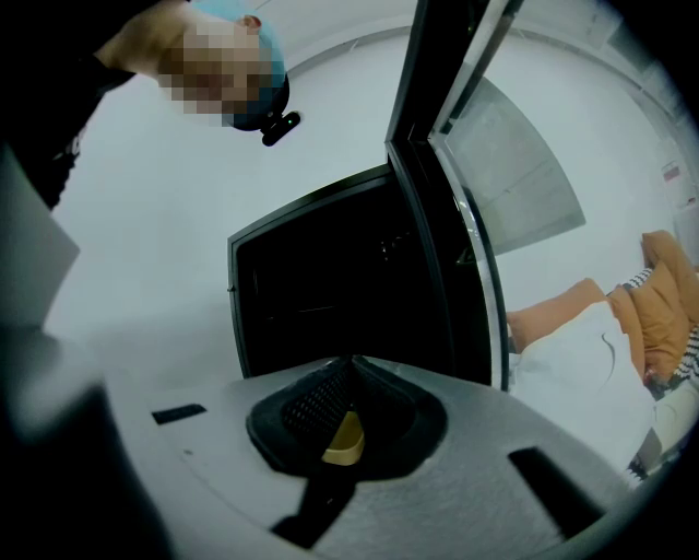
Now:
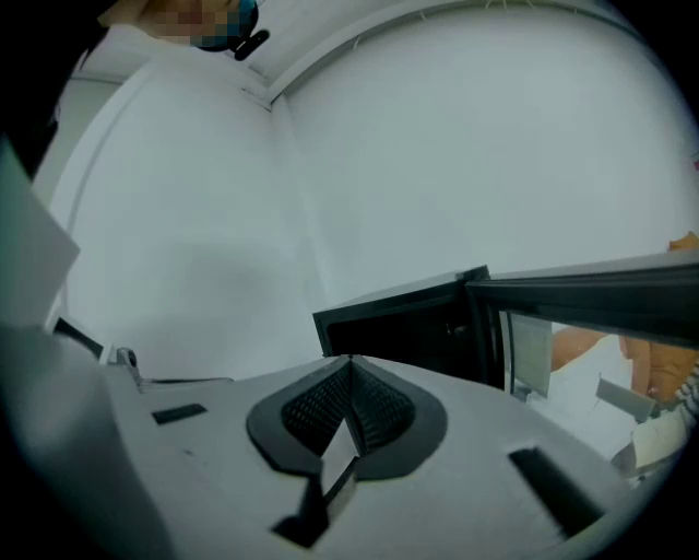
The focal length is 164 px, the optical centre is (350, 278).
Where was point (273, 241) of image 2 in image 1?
[227, 197]
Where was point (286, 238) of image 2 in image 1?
[242, 200]
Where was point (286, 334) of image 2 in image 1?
[217, 294]
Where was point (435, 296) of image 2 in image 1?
[360, 180]
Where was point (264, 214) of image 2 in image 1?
[225, 172]
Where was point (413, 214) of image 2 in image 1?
hidden
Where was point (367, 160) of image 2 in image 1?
[334, 128]
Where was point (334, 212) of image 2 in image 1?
[293, 173]
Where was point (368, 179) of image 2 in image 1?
[331, 144]
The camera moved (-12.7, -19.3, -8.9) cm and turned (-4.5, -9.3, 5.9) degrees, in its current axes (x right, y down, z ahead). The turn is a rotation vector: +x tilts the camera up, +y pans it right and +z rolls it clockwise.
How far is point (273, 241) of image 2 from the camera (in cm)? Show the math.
Same point in image 1: (227, 197)
Lens distortion: too large to triangulate
Depth ~ 78.8 cm
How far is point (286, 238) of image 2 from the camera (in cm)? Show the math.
Same point in image 1: (242, 200)
Lens distortion: too large to triangulate
Depth ~ 86.0 cm
